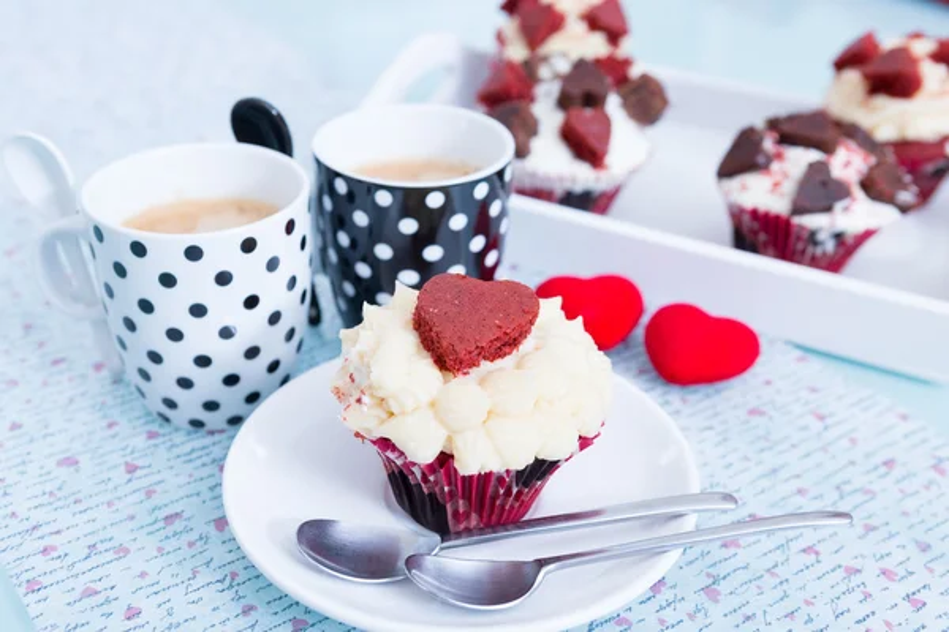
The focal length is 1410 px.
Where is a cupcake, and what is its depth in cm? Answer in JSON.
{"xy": [472, 397], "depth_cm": 39.1}
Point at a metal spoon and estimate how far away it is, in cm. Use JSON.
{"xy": [532, 572], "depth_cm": 39.1}
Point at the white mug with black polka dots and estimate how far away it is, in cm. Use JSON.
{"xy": [193, 282], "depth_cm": 43.0}
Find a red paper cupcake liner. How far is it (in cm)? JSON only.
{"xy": [464, 492], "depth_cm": 41.0}
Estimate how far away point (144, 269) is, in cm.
42.6
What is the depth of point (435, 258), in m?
0.48
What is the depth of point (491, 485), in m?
0.41
